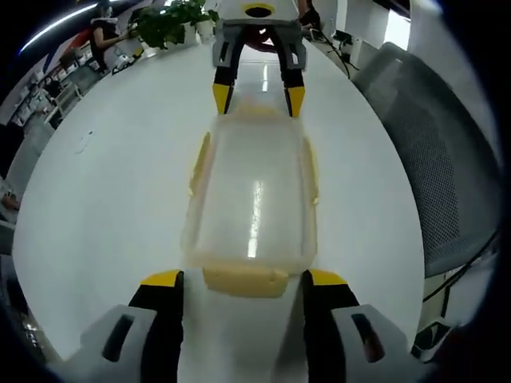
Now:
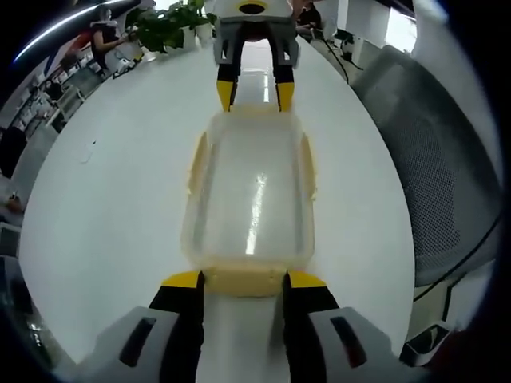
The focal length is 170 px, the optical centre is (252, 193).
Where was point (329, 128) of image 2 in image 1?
[333, 123]
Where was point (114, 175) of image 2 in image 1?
[109, 167]
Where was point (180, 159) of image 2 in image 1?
[178, 149]
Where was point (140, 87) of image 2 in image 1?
[140, 81]
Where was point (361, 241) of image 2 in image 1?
[370, 237]
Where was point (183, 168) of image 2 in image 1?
[182, 159]
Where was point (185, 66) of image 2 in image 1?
[186, 61]
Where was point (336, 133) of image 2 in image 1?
[341, 128]
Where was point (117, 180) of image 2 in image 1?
[112, 172]
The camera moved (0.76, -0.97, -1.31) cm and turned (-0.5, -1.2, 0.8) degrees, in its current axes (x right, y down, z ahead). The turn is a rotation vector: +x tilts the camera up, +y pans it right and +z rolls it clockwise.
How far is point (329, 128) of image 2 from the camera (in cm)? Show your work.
Same point in image 1: (333, 123)
Lens distortion: too large to triangulate
Depth by eye ≈ 22.5 cm
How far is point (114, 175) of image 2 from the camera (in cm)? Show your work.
Same point in image 1: (109, 167)
Lens distortion: too large to triangulate
Depth by eye ≈ 20.6 cm
